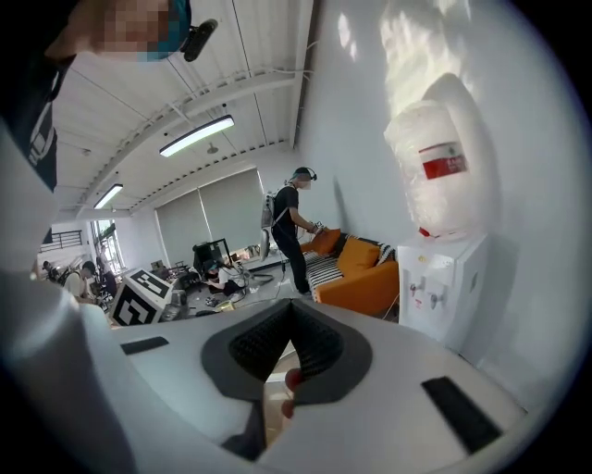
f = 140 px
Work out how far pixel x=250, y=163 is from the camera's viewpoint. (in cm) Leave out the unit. 306.3
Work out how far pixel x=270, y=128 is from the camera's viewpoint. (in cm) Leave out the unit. 233.0
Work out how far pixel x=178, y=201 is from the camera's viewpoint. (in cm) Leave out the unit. 306.7
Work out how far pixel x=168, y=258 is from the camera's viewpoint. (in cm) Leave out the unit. 315.8
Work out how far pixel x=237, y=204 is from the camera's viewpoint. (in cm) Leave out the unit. 325.0
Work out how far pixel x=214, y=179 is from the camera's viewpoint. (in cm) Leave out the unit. 303.5
